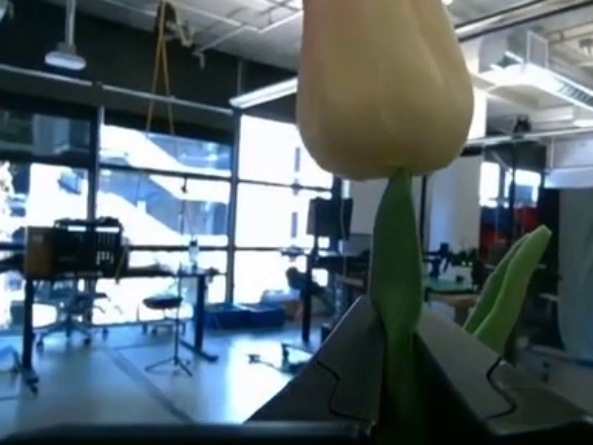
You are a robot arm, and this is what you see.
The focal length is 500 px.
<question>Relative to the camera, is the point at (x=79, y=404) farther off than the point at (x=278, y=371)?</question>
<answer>nope</answer>
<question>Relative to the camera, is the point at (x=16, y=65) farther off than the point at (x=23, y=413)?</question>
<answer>yep</answer>
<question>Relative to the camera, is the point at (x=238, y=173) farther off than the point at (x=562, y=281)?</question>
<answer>yep</answer>
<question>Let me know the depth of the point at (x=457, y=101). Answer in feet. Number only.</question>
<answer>0.3</answer>
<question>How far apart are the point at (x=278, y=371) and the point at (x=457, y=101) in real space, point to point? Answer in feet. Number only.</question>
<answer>13.4</answer>
